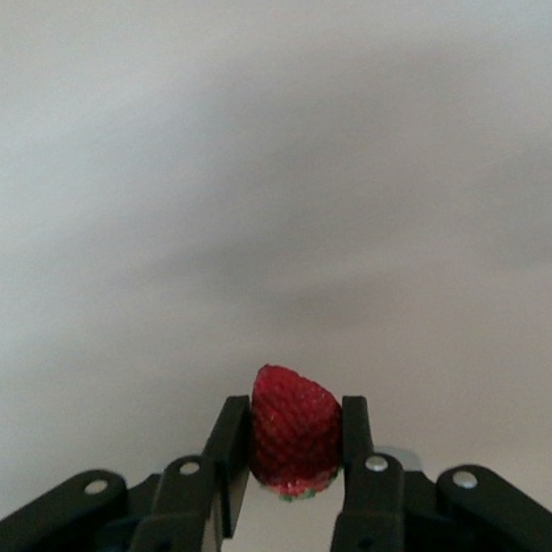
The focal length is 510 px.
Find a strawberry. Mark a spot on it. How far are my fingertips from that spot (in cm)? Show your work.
Where the fingertips would meet: at (295, 423), depth ≈ 16.4 cm
Strawberry: at (295, 431), depth ≈ 14.3 cm
Forward = object depth - fingertip depth = 14.3 - 16.4 = -2.1 cm
Right of the fingertips ≈ 0.1 cm
Down from the fingertips ≈ -0.5 cm
Distance = sqrt(forward^2 + right^2 + down^2) = sqrt((-2.1)^2 + 0.1^2 + (-0.5)^2) = 2.2 cm
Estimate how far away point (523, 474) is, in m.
0.305
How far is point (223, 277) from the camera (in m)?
0.294
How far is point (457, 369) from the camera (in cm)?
28.8
